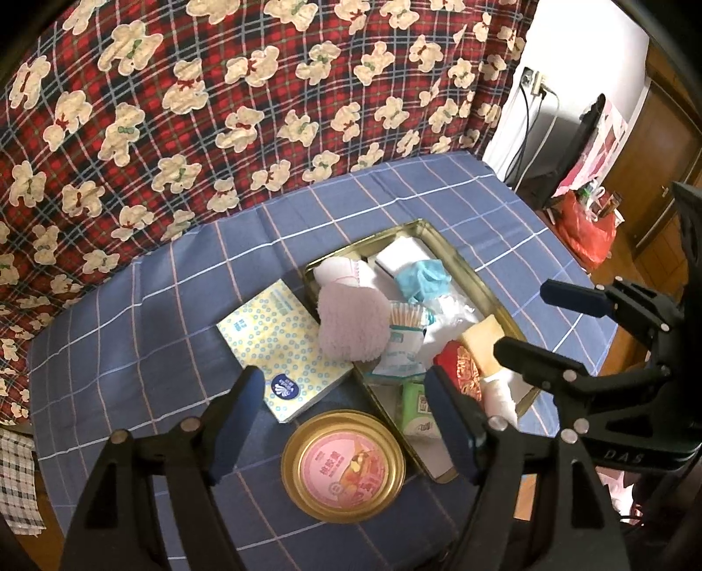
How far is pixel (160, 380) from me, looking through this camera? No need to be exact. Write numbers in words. eleven inches
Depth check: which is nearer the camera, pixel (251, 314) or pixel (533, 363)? pixel (533, 363)
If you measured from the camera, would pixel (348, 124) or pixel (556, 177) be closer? pixel (348, 124)
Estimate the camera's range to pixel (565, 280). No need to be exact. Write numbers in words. fifteen inches
